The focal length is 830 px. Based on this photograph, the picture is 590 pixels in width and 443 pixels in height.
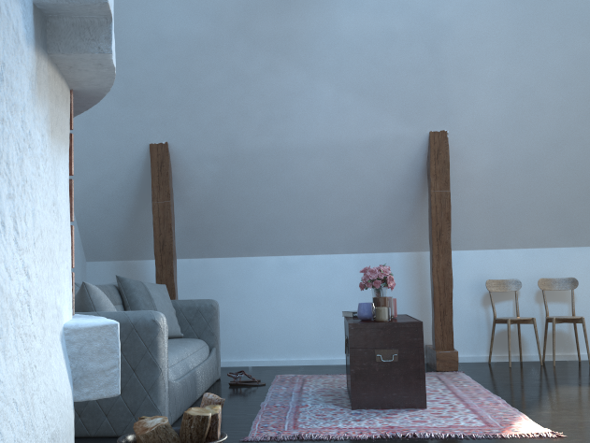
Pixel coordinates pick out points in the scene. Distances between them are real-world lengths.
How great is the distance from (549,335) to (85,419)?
14.6 ft

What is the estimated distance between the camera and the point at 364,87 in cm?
630

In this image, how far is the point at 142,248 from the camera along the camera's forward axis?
7.25 m

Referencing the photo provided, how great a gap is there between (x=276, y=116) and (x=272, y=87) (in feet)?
0.84

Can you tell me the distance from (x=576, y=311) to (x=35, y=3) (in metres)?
6.12

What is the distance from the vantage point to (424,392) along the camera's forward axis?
4.78 meters

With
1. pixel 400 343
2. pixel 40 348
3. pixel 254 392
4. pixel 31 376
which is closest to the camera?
pixel 31 376

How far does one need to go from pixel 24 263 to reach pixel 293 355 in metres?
5.52

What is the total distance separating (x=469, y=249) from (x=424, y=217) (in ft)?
1.75

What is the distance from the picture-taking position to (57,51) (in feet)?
7.04

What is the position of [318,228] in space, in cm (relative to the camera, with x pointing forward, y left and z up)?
(711, -20, -6)

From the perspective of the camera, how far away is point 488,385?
224 inches

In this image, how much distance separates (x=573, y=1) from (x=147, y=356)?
3927 mm

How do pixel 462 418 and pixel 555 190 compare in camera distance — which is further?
pixel 555 190

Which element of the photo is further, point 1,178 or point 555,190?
point 555,190

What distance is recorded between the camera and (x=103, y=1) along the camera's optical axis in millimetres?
2054

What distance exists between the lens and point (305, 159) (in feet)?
22.0

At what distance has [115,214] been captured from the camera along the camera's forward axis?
703 centimetres

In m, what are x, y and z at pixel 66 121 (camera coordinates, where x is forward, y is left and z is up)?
(2.45, 0.69, 0.30)

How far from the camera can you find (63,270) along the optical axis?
2.31m

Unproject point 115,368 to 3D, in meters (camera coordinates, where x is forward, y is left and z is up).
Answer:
(2.27, 0.49, -0.40)

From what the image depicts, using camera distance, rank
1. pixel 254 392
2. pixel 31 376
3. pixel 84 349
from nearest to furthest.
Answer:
pixel 31 376 < pixel 84 349 < pixel 254 392

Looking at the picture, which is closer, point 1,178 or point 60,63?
point 1,178
